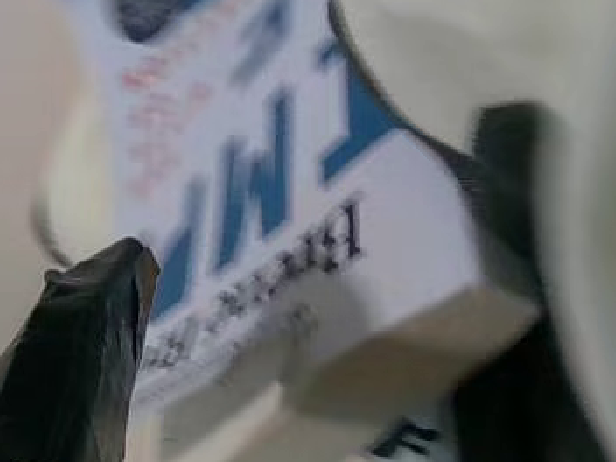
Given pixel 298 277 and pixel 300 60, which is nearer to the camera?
pixel 298 277

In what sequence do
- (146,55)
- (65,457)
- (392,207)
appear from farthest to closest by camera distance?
(146,55)
(392,207)
(65,457)

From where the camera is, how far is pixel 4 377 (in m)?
0.073

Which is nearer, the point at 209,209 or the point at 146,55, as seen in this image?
the point at 209,209

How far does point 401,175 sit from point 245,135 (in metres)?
0.068

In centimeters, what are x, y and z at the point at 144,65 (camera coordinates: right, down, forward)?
(-5.8, -5.9, 24.4)

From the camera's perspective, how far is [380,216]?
0.393ft

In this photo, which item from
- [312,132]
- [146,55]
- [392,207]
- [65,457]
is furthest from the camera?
[146,55]

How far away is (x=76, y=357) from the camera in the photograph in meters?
0.075

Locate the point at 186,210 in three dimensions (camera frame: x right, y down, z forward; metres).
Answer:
(-0.033, -0.006, 0.188)

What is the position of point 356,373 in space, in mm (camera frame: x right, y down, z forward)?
(8, 23, 118)

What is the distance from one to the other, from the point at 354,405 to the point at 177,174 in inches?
3.98

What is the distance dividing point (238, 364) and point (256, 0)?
11.3 centimetres

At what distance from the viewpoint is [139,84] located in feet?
0.798

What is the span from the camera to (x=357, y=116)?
0.451ft

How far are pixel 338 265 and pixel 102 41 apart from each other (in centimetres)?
17.2

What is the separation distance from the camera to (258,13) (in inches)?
7.82

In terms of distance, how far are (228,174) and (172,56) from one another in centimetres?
7.7

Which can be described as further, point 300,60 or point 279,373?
point 300,60

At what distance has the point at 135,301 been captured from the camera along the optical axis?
0.325ft

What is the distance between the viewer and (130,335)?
96 mm

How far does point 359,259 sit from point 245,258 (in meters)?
0.039

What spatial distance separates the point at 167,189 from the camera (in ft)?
0.667
